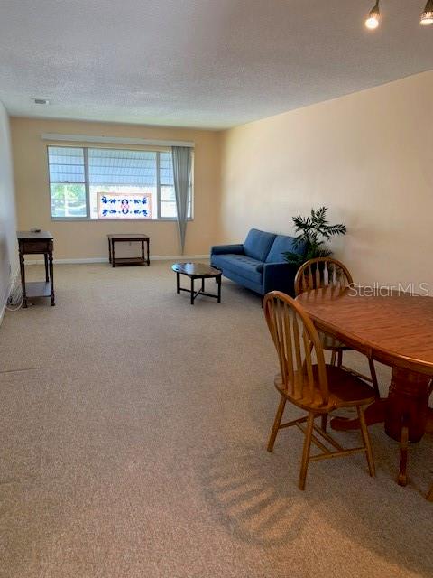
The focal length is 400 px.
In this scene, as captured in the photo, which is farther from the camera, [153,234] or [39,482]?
[153,234]

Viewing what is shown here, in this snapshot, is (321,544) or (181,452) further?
(181,452)

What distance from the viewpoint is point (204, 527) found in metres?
1.64

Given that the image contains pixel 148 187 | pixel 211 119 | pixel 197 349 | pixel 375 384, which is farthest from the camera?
pixel 148 187

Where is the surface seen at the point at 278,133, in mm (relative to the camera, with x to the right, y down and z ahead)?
(918, -2311, 5871)

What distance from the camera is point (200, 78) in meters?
3.86

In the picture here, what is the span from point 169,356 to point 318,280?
4.64 ft

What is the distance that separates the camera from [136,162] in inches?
300

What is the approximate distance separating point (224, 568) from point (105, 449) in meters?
0.93

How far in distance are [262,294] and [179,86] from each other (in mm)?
2549

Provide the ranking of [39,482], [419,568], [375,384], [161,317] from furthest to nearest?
[161,317] → [375,384] → [39,482] → [419,568]

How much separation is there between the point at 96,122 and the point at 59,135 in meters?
0.66

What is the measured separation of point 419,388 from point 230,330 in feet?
7.11

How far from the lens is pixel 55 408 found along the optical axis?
2.52 metres

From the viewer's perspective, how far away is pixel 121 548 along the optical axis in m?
1.53

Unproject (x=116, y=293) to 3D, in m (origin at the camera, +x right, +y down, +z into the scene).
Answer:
(-1.36, 0.07, 5.39)

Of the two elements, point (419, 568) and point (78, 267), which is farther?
point (78, 267)

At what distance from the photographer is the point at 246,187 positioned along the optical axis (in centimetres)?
697

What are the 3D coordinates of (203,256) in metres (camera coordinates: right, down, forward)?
(-0.28, -0.67, 8.31)

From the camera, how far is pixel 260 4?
7.47 ft

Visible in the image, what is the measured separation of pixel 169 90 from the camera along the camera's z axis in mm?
4410

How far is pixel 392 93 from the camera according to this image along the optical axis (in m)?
3.88

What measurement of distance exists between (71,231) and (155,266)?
1.71m
